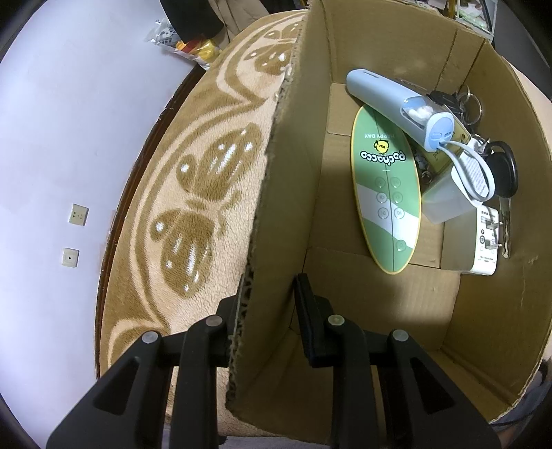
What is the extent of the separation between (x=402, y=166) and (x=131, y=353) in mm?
199

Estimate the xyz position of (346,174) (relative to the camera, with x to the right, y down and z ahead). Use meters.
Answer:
(0.060, -0.041, 0.163)

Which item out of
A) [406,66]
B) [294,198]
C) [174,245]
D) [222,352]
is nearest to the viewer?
[222,352]

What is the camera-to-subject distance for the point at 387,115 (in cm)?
12.6

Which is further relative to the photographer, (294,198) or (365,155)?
(365,155)

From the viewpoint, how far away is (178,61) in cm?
78.3

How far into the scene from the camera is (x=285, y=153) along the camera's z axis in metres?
0.074

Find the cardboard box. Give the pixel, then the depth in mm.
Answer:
[276,214], 77 mm

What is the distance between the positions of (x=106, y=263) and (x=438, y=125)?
1242mm

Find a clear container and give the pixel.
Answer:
(445, 200)

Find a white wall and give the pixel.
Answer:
[51, 138]

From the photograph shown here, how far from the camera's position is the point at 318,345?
0.222ft

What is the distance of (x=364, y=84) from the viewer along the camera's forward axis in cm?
13.5

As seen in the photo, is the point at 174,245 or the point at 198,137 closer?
the point at 174,245

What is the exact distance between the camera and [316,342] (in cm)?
6.9

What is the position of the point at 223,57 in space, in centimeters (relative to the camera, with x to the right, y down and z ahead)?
(-9.4, -31.4, 29.8)

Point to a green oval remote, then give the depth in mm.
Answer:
(387, 193), 144 mm

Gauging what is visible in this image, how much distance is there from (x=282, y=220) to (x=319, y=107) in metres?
0.094

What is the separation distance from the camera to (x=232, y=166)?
0.214m

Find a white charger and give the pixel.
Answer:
(486, 242)

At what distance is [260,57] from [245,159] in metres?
0.194

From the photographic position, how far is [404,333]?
6.5 cm
